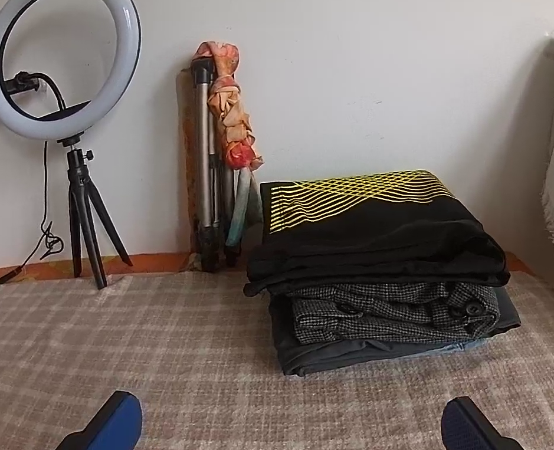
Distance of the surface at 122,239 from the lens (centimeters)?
58.6 cm

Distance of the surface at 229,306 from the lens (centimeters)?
42.7 cm

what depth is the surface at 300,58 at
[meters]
0.479 m

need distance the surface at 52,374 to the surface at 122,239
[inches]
12.1 in

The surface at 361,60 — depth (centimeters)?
47.6 cm

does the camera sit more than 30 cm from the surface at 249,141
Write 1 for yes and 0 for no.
1

